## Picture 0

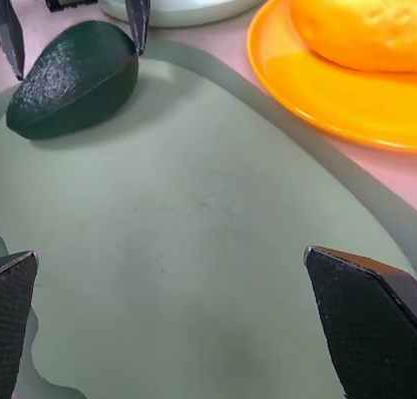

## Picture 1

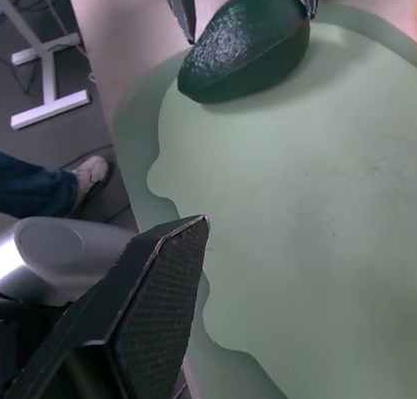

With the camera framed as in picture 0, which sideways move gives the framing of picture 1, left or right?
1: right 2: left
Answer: 2
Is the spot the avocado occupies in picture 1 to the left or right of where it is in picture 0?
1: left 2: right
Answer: 2
